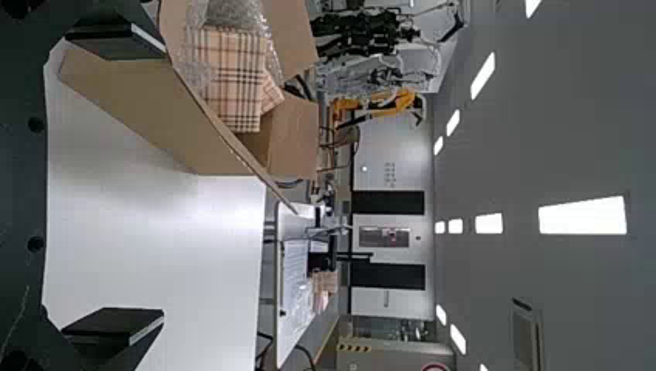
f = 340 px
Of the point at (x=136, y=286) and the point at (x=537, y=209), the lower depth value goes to the point at (x=136, y=286).
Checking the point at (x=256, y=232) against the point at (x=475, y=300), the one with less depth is the point at (x=256, y=232).
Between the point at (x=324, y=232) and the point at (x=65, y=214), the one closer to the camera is the point at (x=65, y=214).
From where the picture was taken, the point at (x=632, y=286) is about 2.21 m away.
